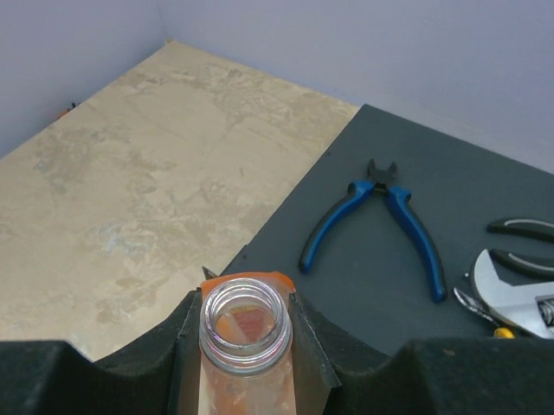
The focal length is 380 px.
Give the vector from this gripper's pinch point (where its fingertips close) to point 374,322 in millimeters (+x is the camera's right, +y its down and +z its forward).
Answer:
(88, 54, 155)

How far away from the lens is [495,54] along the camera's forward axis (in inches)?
15.94

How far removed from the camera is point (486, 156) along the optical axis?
1.331 ft

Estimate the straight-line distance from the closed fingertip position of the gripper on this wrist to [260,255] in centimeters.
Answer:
19.0

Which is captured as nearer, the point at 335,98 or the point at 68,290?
the point at 68,290

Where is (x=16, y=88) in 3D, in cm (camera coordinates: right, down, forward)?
(-34.2, -15.6, 46.8)

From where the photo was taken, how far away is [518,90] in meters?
0.41

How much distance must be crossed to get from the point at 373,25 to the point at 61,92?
435mm

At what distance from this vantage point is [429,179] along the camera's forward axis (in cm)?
38.7

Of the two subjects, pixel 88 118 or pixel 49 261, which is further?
pixel 88 118

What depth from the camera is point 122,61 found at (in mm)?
591

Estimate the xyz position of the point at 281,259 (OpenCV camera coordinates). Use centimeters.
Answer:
(0.4, 4.6, 33.3)

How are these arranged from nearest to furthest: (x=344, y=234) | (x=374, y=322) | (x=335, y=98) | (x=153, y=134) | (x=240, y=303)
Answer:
(x=240, y=303), (x=374, y=322), (x=344, y=234), (x=153, y=134), (x=335, y=98)

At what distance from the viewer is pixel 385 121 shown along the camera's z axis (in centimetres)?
44.2

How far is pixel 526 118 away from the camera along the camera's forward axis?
1.409 feet

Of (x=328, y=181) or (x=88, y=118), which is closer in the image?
(x=328, y=181)

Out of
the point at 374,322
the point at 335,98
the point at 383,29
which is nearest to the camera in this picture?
the point at 374,322

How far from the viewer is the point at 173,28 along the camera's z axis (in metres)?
0.62

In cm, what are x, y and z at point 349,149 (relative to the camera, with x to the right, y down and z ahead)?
(7.7, -6.3, 41.4)

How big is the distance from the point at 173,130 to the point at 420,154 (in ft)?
1.01

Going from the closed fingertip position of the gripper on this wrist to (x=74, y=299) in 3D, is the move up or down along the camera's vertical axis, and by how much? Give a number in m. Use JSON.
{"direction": "down", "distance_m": 0.052}

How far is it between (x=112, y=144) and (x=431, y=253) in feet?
1.31

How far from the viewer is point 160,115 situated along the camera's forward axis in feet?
1.70

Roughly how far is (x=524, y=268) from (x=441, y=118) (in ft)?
0.76

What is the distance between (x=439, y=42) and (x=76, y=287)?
46.6 cm

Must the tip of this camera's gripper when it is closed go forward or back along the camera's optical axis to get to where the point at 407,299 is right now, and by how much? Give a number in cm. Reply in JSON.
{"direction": "forward", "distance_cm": 16.6}

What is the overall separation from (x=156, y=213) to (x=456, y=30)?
14.99 inches
